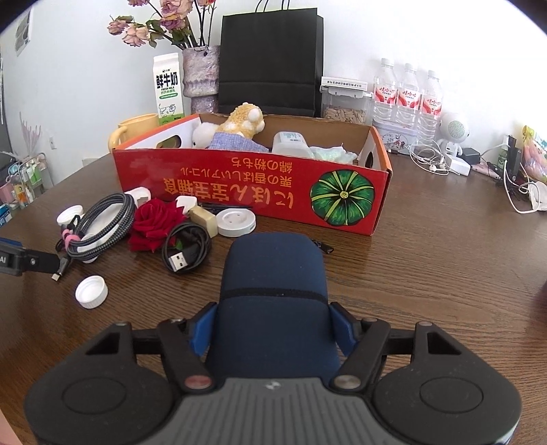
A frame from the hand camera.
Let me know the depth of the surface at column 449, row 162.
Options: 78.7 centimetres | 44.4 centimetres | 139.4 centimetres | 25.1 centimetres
44.4 centimetres
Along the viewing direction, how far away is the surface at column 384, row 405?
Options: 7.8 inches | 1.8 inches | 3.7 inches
1.8 inches
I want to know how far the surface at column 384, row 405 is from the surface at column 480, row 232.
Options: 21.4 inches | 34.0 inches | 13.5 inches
13.5 inches
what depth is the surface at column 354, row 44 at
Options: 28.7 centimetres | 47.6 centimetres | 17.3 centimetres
47.6 centimetres
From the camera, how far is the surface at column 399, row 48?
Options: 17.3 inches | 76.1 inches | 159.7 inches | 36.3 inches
17.3 inches
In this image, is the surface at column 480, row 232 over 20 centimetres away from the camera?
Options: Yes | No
Yes
